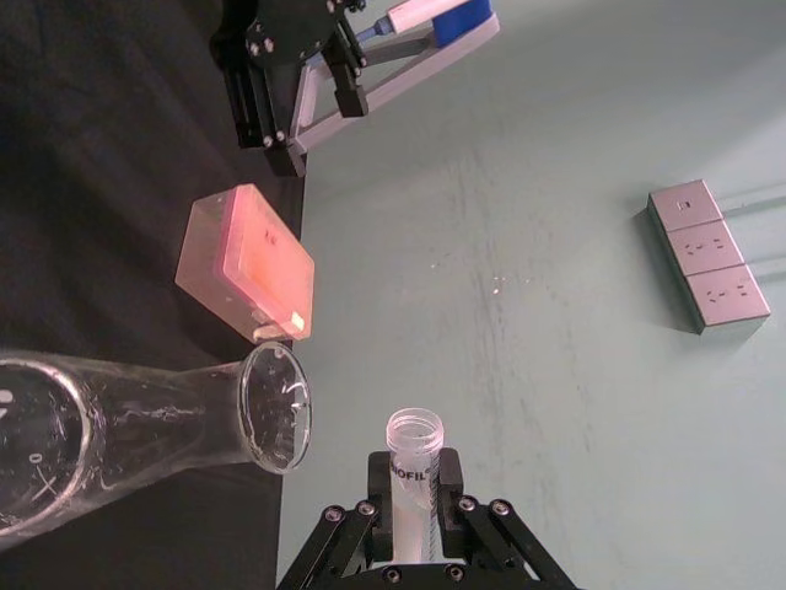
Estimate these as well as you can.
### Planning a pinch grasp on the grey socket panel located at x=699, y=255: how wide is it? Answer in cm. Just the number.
9.5

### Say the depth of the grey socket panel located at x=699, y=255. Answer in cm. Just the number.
74.4

